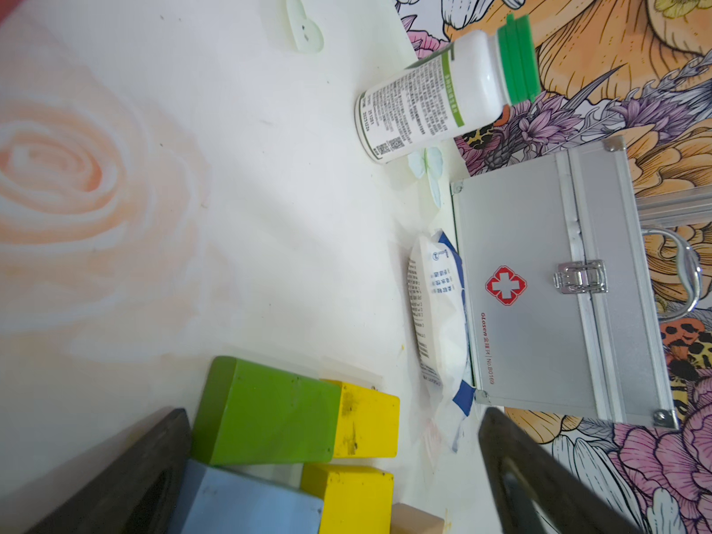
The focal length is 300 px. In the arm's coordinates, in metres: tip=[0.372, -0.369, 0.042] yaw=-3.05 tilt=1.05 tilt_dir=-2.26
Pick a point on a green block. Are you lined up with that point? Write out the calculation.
Green block: at (268, 412)
Where the gripper would land, going straight down: (281, 412)
Offset right in the image ≈ -0.006 m
Offset up in the image ≈ 0.002 m
Image right, in the arm's axes = (cos(yaw), sin(yaw)) = (cos(-3.05), sin(-3.05)) = (-0.996, -0.091)
Image up, in the arm's axes = (-sin(yaw), cos(yaw)) = (0.091, -0.996)
Move = offset right × image right + offset up × image up = -0.006 × (-0.996, -0.091) + 0.002 × (0.091, -0.996) = (0.006, -0.001) m
Goal = tip + move = (0.372, -0.369) + (0.006, -0.001) = (0.378, -0.370) m
Length of the move = √(0.006² + (-0.001)²) = 0.006 m
Lined up (within 0.02 m)? 0.006 < 0.02, so yes
